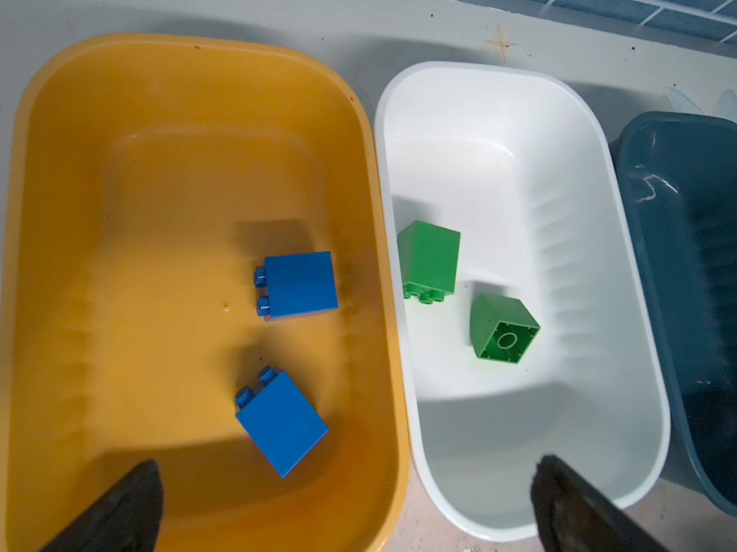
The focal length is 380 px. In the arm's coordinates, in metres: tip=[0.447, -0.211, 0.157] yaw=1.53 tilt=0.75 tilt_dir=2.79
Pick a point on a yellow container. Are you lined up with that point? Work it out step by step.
Yellow container: at (192, 56)
Spot straight below the gripper: (283, 413)
Gap right in the picture: about -0.056 m
Gap up in the picture: about 0.168 m
Picture right, in the arm's axes = (cos(yaw), sin(yaw)) = (cos(1.53), sin(1.53)) = (0.041, 0.999)
Picture up, in the arm's axes = (-sin(yaw), cos(yaw)) = (-0.999, 0.041)
Move = gap right * picture right + gap up * picture up = -0.056 * (0.041, 0.999) + 0.168 * (-0.999, 0.041) = (-0.170, -0.049) m
Target = tip + move = (0.447, -0.211) + (-0.170, -0.049) = (0.277, -0.260) m
Length of the move = sqrt((-0.170)^2 + (-0.049)^2) = 0.177 m
Lined up (within 0.02 m)? 0.177 >= 0.02, so no
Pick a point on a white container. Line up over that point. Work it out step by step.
White container: at (492, 72)
Spot straight below the gripper: (283, 413)
Gap right in the picture: about 0.119 m
Gap up in the picture: about 0.186 m
Picture right, in the arm's axes = (cos(yaw), sin(yaw)) = (cos(1.53), sin(1.53)) = (0.041, 0.999)
Picture up, in the arm's axes = (-sin(yaw), cos(yaw)) = (-0.999, 0.041)
Move = gap right * picture right + gap up * picture up = 0.119 * (0.041, 0.999) + 0.186 * (-0.999, 0.041) = (-0.181, 0.127) m
Target = tip + move = (0.447, -0.211) + (-0.181, 0.127) = (0.266, -0.084) m
Length of the move = sqrt((-0.181)^2 + 0.127^2) = 0.221 m
Lined up before moving (within 0.02 m)? 0.221 >= 0.02, so no
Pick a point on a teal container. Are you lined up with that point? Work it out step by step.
Teal container: at (732, 131)
Spot straight below the gripper: (283, 413)
Gap right in the picture: about 0.321 m
Gap up in the picture: about 0.176 m
Picture right, in the arm's axes = (cos(yaw), sin(yaw)) = (cos(1.53), sin(1.53)) = (0.041, 0.999)
Picture up, in the arm's axes = (-sin(yaw), cos(yaw)) = (-0.999, 0.041)
Move = gap right * picture right + gap up * picture up = 0.321 * (0.041, 0.999) + 0.176 * (-0.999, 0.041) = (-0.163, 0.328) m
Target = tip + move = (0.447, -0.211) + (-0.163, 0.328) = (0.284, 0.117) m
Length of the move = sqrt((-0.163)^2 + 0.328^2) = 0.366 m
Lined up (within 0.02 m)? 0.366 >= 0.02, so no
